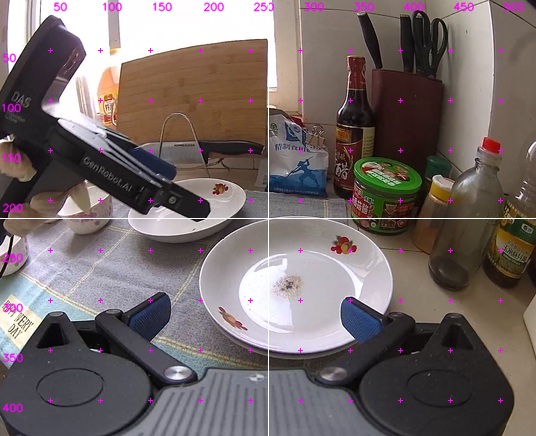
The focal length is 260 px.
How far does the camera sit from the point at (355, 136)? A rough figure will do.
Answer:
~39 centimeters
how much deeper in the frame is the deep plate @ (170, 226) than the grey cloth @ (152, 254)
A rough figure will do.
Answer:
~6 centimeters
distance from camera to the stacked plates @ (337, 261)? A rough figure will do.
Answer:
~29 centimeters
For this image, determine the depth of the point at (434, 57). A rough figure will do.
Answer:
~30 centimeters
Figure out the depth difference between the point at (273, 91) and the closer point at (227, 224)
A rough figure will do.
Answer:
~21 centimeters
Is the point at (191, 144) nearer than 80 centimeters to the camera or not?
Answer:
Yep
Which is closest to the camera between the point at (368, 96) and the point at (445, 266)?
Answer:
The point at (445, 266)
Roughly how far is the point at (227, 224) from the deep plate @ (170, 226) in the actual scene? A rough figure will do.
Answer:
~9 centimeters
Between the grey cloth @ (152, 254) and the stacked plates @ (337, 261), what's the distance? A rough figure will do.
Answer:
~24 centimeters
